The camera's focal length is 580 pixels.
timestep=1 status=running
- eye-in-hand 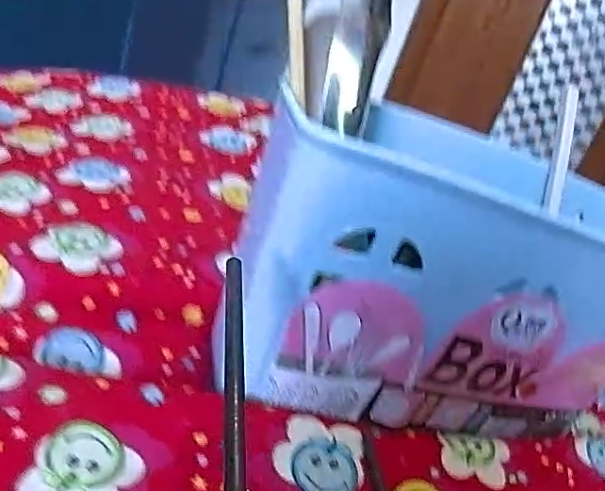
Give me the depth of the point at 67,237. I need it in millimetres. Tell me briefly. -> 261 mm.
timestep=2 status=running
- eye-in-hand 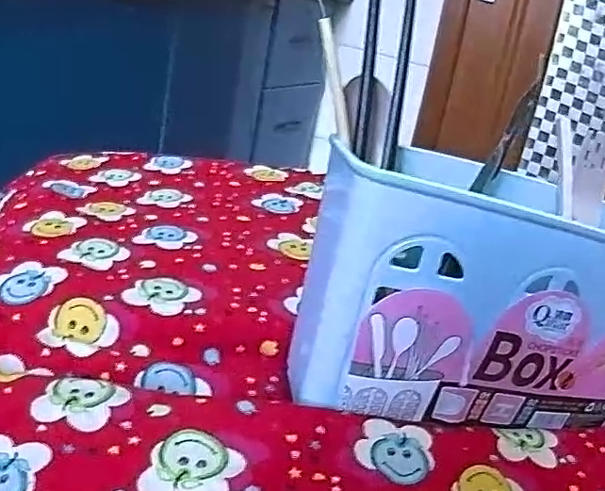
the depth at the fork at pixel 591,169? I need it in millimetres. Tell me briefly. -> About 284 mm from the camera.
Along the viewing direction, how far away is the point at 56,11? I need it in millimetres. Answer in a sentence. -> The depth is 693 mm.
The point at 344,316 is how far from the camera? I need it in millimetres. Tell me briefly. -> 237 mm or so.
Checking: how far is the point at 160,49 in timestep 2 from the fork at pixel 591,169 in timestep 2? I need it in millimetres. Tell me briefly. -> About 813 mm, straight-line.
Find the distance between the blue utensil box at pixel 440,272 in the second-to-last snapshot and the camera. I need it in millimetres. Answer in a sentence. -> That's 193 mm.
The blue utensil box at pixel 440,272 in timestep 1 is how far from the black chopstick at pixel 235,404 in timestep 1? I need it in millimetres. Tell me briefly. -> Somewhere around 88 mm.
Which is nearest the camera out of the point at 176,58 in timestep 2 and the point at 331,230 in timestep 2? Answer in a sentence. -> It's the point at 331,230 in timestep 2.
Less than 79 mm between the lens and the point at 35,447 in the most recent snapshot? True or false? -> False
